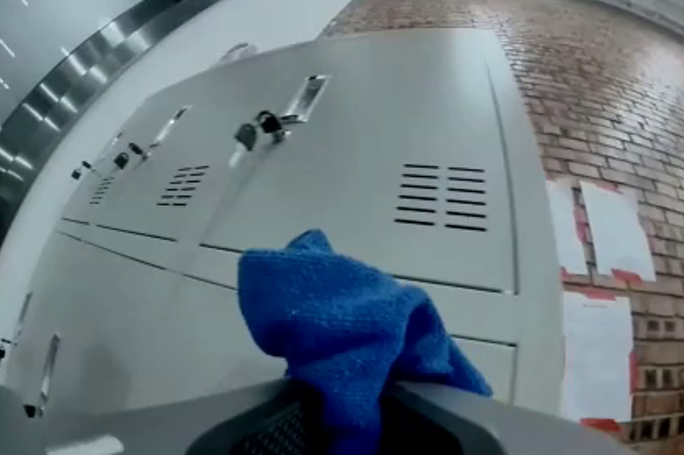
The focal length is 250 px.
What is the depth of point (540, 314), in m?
0.125
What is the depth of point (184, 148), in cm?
31.0
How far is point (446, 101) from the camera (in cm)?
23.2
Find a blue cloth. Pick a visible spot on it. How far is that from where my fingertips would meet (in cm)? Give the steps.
Where the fingertips would meet: at (339, 363), depth ≈ 10.7 cm
Blue cloth: at (347, 327), depth ≈ 7.7 cm
Ahead = object depth - fingertip depth = 7.7 - 10.7 = -3.0 cm
Right of the fingertips ≈ 0.5 cm
Down from the fingertips ≈ -2.7 cm
Straight-line distance = √(ahead² + right² + down²) = √((-3.0)² + 0.5² + (-2.7)²) = 4.1 cm
